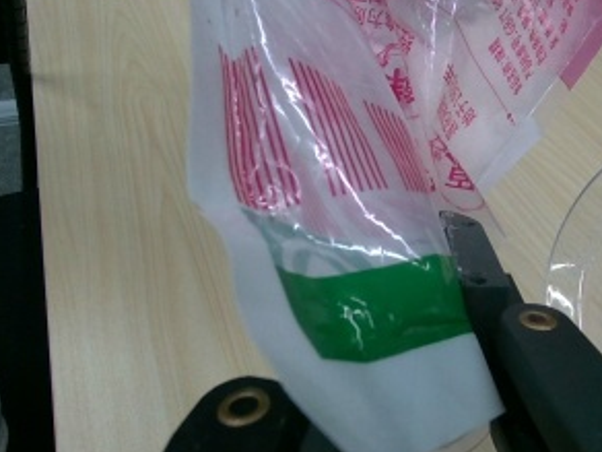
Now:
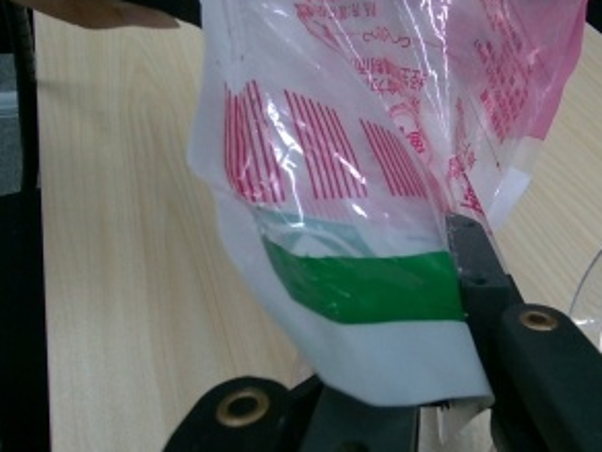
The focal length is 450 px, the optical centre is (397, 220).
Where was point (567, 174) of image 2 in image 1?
[558, 151]
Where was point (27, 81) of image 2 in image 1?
[23, 76]
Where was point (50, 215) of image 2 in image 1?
[47, 203]
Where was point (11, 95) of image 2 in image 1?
[10, 103]
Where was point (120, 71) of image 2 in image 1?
[113, 64]
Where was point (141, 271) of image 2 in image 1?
[137, 253]
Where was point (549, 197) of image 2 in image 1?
[540, 173]
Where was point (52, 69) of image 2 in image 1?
[46, 64]
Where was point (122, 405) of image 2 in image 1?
[122, 379]
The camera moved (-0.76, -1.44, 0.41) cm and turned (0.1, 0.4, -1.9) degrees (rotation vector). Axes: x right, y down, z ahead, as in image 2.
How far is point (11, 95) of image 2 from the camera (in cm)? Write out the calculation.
Same point in image 1: (10, 103)
Lens distortion: small
With the camera's turn undone = (10, 103) rotated by (-0.1, -0.4, 1.9) degrees = (9, 90)
Parallax in y = 90 - 95 = -5 px, too small to triangulate
Depth by eye ≈ 115.7 cm
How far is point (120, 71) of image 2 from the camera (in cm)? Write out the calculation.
Same point in image 1: (113, 64)
Lens distortion: small
With the camera's turn undone = (113, 64) rotated by (-0.1, -0.4, 1.9) degrees = (114, 55)
Parallax in y = 55 - 71 = -16 px
Pixels from centre = 55 - 220 = -165 px
Depth = (focal length * move down - pixels from centre * move ahead) / parallax = (450 * (-1.44) - (-165) * 0.41) / (-16) = (-648 - (-67.65)) / (-16) = -580.35 / (-16) = 36.3 cm
